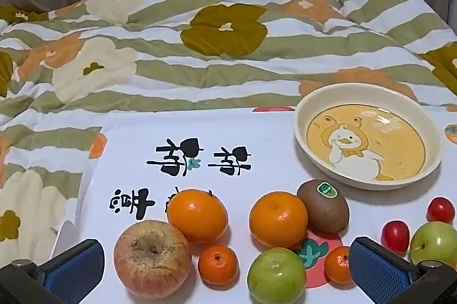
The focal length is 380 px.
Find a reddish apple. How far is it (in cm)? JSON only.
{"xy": [152, 258], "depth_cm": 31.6}
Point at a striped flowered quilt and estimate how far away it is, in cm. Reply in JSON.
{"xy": [182, 55], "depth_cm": 104.0}
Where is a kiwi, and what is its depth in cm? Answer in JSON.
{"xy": [322, 206], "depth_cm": 37.6}
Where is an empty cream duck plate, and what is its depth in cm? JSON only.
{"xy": [432, 135], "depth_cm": 45.4}
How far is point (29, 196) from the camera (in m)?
0.71
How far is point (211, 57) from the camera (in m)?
1.03
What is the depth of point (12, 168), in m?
0.77
